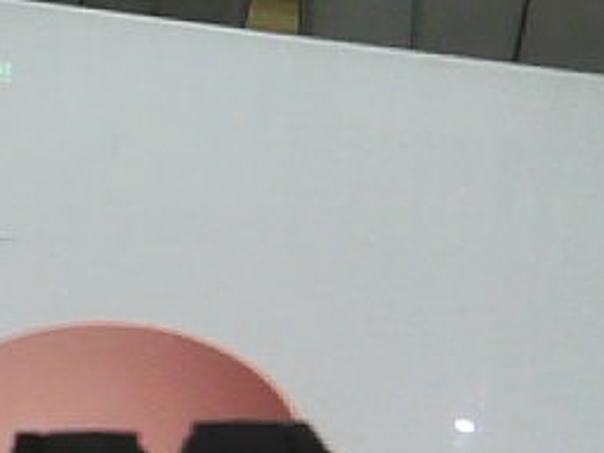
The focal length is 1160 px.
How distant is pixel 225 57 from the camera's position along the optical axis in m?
0.888

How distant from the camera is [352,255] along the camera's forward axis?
2.077 ft

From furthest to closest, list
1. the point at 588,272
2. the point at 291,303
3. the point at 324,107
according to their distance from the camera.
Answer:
the point at 324,107
the point at 588,272
the point at 291,303

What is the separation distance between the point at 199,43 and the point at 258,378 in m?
0.524

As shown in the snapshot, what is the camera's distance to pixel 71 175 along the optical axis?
0.682 meters

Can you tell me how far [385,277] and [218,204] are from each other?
0.113m

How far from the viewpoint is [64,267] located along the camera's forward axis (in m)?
0.587

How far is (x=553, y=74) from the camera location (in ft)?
3.011

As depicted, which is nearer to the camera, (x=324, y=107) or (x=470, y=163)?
(x=470, y=163)

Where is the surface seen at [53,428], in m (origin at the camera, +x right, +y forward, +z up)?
(-0.092, 0.428, -0.076)

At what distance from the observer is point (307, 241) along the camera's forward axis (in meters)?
0.641

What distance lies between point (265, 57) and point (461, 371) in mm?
413

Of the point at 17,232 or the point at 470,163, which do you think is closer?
the point at 17,232

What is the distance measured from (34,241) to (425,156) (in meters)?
0.270

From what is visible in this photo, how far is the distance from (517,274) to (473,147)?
6.46 inches

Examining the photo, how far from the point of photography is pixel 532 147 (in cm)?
78.7

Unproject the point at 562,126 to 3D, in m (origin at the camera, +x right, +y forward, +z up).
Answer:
(0.175, 0.825, 0.069)

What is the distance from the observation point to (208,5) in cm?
131.4

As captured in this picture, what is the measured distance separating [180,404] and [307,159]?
0.314 meters

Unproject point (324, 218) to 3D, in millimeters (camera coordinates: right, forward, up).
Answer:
(12, 669, 5)

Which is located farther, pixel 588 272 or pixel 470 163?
pixel 470 163

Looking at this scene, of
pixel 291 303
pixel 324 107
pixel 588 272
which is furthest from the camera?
pixel 324 107

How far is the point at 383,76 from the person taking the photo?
0.881 m
